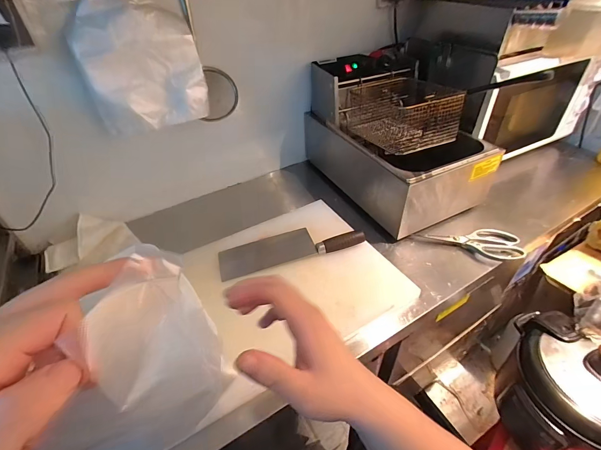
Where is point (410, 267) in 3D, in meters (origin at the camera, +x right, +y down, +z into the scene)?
(0.227, 0.087, 0.638)

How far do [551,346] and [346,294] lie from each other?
0.44m

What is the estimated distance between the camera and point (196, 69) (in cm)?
62.6

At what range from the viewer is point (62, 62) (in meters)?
0.54

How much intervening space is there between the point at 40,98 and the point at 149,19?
0.24 meters

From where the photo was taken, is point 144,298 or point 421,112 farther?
point 421,112

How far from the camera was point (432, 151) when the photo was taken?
0.78 meters

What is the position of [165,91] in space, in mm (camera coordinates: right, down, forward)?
(-267, -264, 614)

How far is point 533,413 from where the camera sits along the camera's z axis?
0.61 m

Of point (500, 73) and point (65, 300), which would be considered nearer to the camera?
point (65, 300)

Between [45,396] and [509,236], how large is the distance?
769 millimetres

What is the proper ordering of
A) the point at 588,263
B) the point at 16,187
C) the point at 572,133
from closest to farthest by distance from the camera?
the point at 16,187, the point at 588,263, the point at 572,133

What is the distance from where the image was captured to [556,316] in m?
0.66

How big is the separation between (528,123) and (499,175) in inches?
7.22

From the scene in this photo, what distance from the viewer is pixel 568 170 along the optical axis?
0.93m

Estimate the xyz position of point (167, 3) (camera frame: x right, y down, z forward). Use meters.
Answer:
(-0.247, -0.413, 0.576)

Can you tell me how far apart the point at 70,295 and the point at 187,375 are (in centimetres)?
11.9

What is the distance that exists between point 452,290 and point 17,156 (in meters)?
0.87

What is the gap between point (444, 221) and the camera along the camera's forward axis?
2.374ft

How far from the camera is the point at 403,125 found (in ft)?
2.20

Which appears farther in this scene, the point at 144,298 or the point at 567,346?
the point at 567,346

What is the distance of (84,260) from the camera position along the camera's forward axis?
670 mm

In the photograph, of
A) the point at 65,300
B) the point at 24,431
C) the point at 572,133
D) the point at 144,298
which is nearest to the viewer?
the point at 24,431
